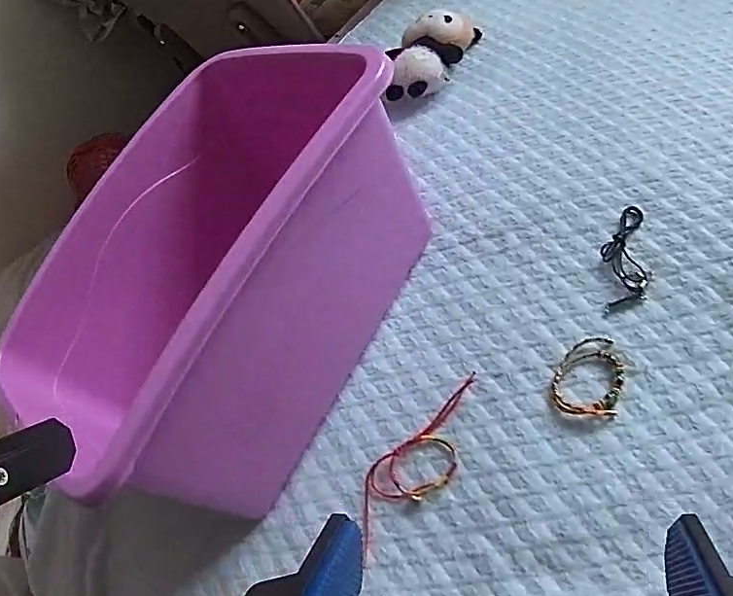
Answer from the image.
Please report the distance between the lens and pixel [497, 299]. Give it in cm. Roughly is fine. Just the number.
46
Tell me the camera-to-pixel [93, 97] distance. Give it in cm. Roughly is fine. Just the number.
131
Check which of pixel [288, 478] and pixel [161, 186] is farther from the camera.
pixel [161, 186]
